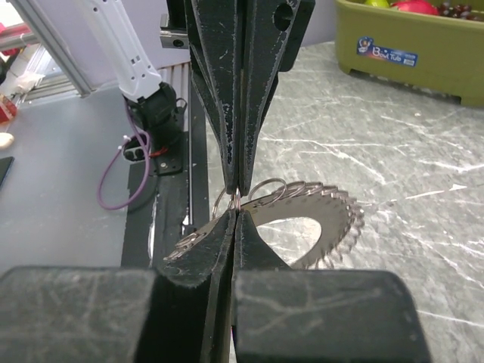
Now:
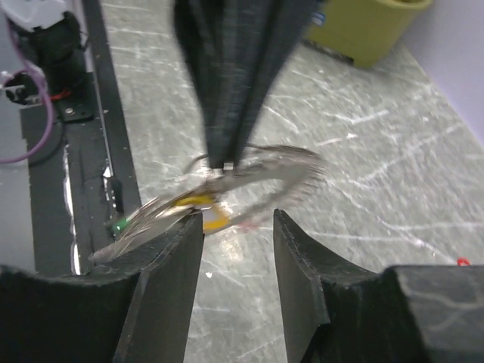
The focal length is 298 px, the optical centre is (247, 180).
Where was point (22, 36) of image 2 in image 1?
[132, 108]
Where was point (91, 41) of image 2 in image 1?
[189, 105]
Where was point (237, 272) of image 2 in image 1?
hidden
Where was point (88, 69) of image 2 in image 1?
[185, 129]
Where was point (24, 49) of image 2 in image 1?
[134, 118]
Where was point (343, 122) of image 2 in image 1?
[446, 170]
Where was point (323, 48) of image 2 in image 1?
[420, 89]
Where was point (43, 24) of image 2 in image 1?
[144, 95]
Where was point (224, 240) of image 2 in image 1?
hidden
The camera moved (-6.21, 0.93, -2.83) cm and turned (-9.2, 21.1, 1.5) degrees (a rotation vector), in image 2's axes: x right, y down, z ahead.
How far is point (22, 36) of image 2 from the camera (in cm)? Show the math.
Same point in image 1: (132, 108)
Lens distortion: small
Corrected for the turn = (132, 108) rotated by (9.2, -21.1, -1.5) degrees = (-41, 32)
Shift in x = -41 - 22 = -63 px
Pixels from centre = -41 - 247 = -288 px
Depth = (focal length * move right - pixels from centre * move ahead) / shift = (298 * (-6.21) - (-288) * (-2.83)) / (-63) = (-1850.58 - 815.04) / (-63) = -2665.62 / (-63) = 42.3 cm
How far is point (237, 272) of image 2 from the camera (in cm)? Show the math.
Same point in image 1: hidden, so can't triangulate
Depth: about 44.6 cm
